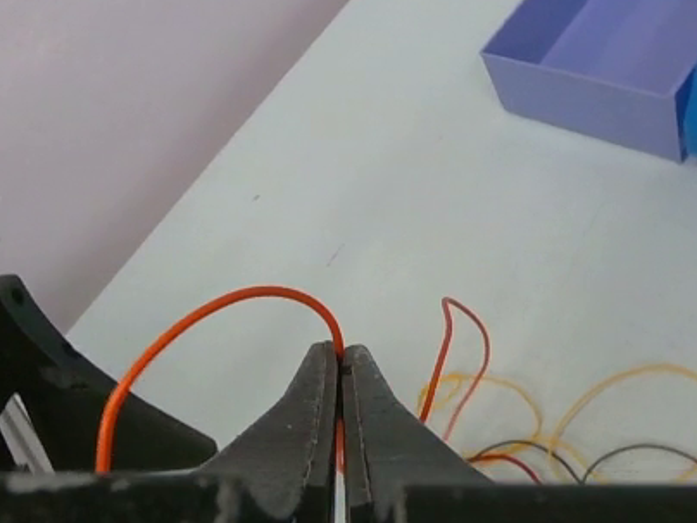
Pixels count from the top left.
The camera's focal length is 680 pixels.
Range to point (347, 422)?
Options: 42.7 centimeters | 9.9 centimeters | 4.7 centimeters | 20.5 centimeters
9.9 centimeters
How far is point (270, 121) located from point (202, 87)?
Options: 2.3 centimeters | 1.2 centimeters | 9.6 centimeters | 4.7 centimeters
9.6 centimeters
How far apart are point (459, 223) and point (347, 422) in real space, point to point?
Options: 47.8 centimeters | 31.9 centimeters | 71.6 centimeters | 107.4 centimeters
47.8 centimeters
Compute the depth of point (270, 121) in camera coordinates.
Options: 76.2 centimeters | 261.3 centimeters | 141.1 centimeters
76.2 centimeters
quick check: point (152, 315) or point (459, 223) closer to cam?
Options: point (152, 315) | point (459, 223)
point (459, 223)
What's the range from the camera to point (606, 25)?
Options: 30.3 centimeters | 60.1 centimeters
60.1 centimeters
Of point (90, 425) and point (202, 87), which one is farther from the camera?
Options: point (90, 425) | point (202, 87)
point (202, 87)
